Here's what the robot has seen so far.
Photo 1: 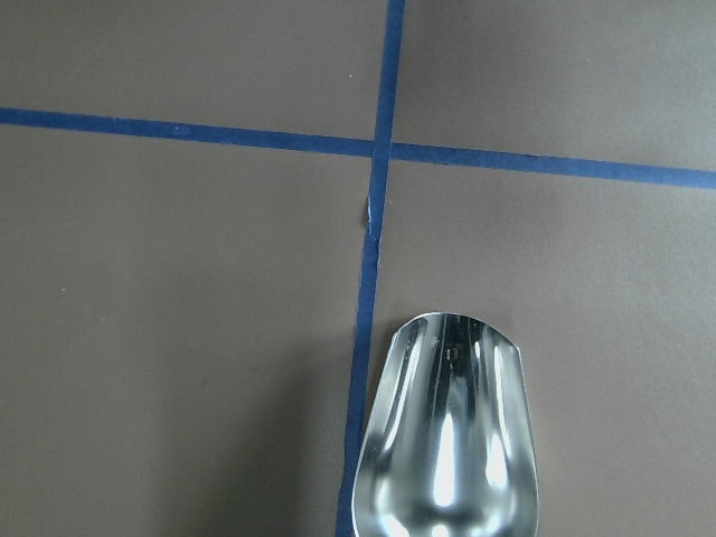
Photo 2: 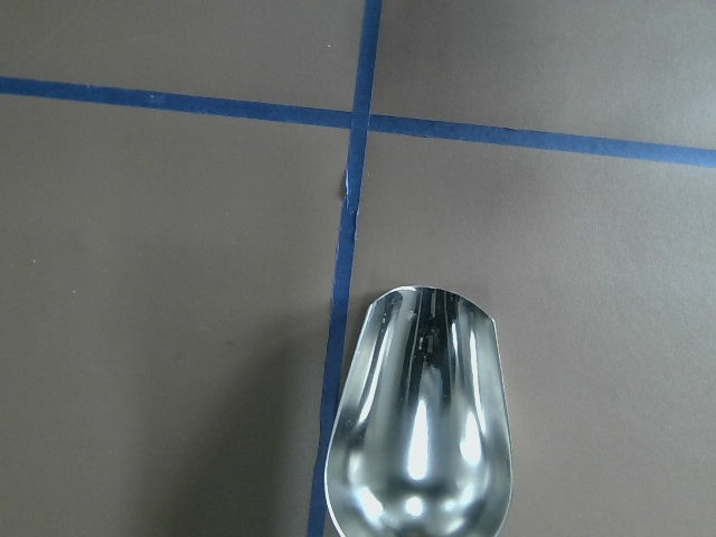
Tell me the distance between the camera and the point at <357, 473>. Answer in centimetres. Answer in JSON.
{"value_cm": 29.0}

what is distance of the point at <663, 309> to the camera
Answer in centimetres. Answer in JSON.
{"value_cm": 30.6}

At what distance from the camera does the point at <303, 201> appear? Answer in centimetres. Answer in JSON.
{"value_cm": 30.5}

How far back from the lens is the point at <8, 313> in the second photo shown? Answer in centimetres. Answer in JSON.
{"value_cm": 30.8}

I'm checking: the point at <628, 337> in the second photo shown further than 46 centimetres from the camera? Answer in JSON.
{"value": false}

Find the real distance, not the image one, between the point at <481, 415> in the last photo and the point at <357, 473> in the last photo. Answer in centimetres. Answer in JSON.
{"value_cm": 7.7}

